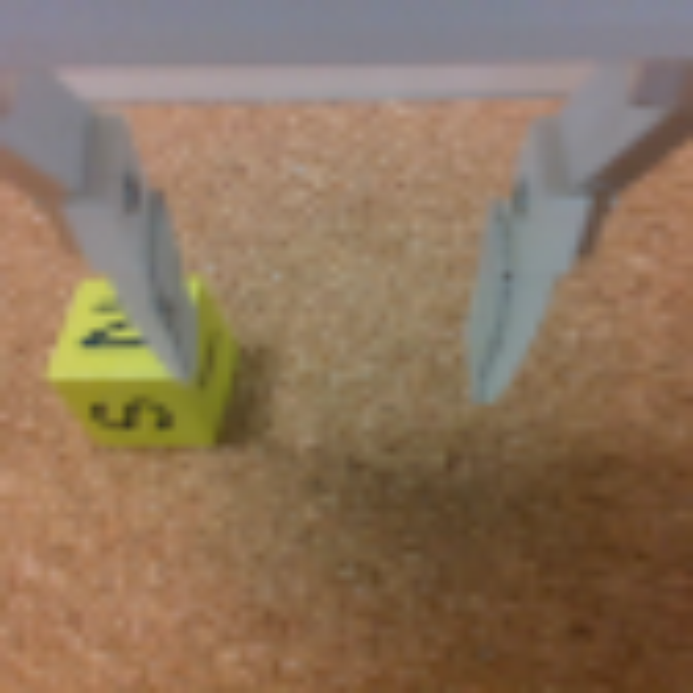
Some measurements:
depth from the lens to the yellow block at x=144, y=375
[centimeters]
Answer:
Roughly 21.7 cm from the viewpoint.
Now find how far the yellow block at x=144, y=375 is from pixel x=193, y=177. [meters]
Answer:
Close to 0.114 m.
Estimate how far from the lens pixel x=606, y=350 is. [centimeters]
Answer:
Approximately 23.9 cm.
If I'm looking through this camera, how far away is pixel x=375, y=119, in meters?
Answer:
I'd estimate 0.312 m.
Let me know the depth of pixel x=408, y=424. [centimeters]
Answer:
Looks like 23.4 cm.
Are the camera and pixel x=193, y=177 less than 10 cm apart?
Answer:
No
